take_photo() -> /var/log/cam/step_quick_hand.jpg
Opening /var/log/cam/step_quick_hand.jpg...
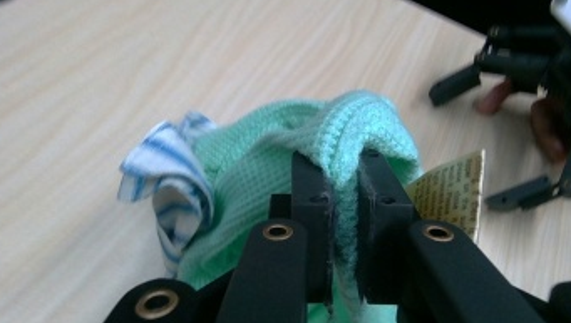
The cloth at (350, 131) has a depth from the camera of 3.9in.
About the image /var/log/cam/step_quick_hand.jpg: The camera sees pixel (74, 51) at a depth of 10.6in.
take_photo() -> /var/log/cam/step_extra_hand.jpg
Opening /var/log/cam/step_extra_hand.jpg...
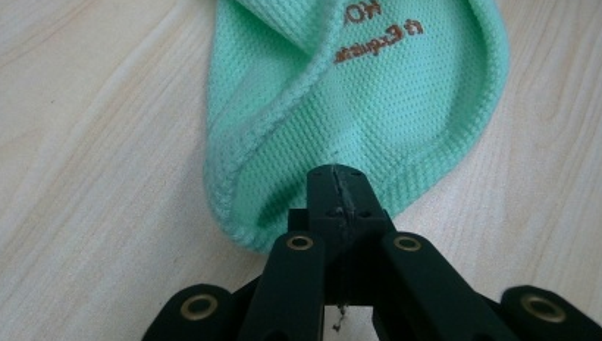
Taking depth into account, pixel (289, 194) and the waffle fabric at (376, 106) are 1.7in apart.
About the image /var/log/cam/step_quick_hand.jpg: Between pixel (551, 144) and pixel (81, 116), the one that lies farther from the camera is pixel (551, 144).
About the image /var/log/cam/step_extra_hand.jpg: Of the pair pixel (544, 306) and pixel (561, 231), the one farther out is pixel (561, 231).
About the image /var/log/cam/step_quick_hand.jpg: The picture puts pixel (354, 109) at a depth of 4.0in.
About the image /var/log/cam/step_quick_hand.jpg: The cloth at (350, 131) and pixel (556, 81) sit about 8.5in from each other.
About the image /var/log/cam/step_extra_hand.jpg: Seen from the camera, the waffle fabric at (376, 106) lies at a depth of 4.3in.
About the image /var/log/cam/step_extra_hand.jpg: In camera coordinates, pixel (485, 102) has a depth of 5.0in.
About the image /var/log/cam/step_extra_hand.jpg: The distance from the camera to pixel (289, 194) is 3.8in.
